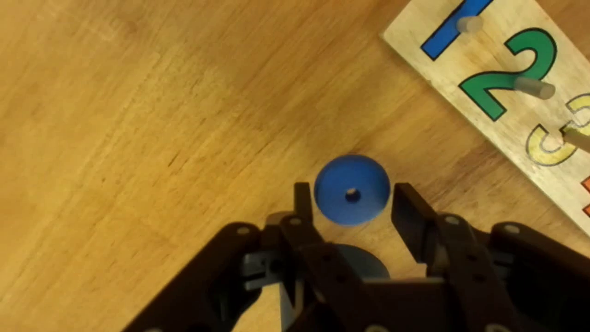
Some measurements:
Edge to edge, how wide is the blue disk at 351,190?
[A] 19 mm
[B] 37 mm
[C] 72 mm
[D] 10 mm
-> [B]
Depth reading at the blue disk at 351,190?
[A] 346 mm
[B] 173 mm
[C] 693 mm
-> [B]
